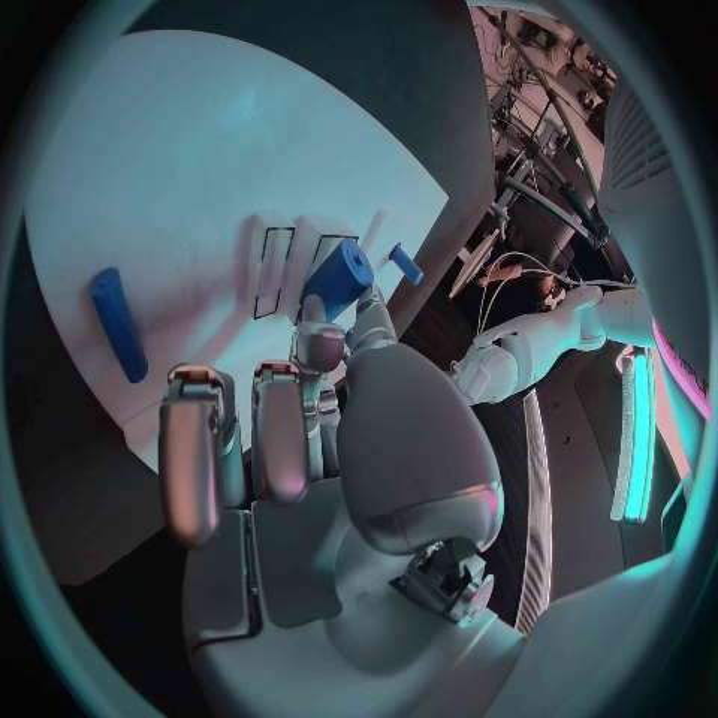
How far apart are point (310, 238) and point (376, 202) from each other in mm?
77

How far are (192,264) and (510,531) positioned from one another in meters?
2.19

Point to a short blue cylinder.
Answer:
(338, 275)

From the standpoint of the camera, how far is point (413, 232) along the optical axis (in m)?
0.24

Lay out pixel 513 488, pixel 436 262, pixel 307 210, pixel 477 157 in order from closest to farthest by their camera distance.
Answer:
pixel 307 210
pixel 477 157
pixel 436 262
pixel 513 488

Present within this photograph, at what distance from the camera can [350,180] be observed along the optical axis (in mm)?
117

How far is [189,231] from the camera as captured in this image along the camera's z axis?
2.59 inches

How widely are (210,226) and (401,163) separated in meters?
0.15

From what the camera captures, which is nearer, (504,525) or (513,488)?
(504,525)

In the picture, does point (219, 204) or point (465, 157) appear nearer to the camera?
point (219, 204)

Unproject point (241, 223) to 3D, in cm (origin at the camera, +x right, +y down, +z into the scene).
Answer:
(-5.8, -5.5, 8.5)

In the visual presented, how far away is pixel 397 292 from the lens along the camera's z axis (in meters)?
0.37

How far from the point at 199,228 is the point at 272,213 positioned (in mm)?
40

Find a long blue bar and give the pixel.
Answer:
[118,320]

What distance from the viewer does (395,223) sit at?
7.58 inches

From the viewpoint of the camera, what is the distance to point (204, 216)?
0.222 ft

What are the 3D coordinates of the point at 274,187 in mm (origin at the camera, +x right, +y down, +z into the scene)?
(-41, -71, 85)

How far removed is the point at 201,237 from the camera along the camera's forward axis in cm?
7.2

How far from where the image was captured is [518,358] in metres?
0.29
